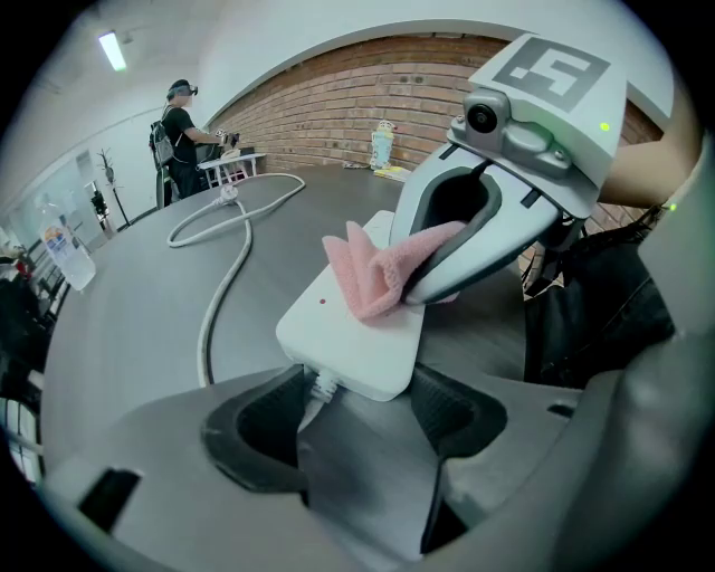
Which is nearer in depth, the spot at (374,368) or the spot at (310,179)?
The spot at (374,368).
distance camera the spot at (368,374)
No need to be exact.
~81 millimetres.
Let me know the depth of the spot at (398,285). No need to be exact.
~93 millimetres.
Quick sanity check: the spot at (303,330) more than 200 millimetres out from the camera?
No.
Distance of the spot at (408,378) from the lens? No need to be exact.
~82 millimetres.
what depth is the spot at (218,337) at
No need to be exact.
~111 millimetres.
